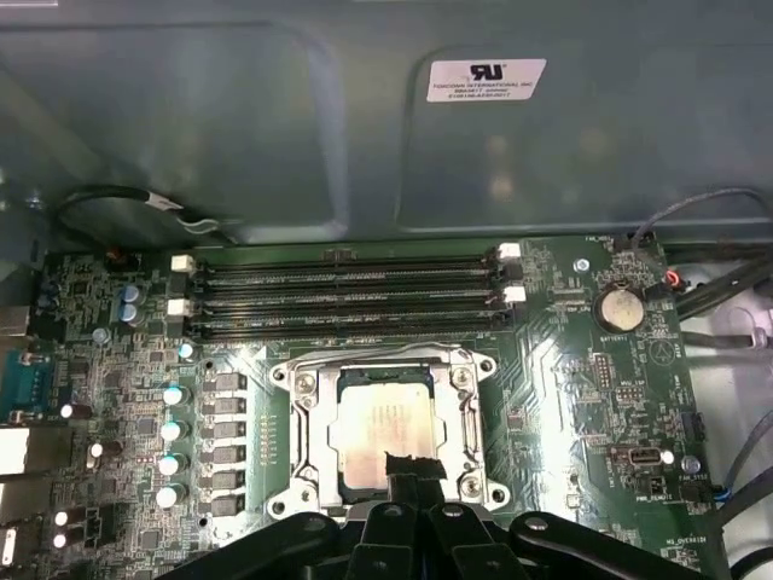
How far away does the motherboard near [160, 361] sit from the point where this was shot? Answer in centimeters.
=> Roughly 21.9 cm.
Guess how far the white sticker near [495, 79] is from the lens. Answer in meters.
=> Roughly 0.131 m.
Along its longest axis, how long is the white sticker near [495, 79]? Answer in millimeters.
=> Roughly 30 mm.
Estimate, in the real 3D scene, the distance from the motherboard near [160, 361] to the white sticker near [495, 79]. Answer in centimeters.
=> Roughly 18.4 cm.
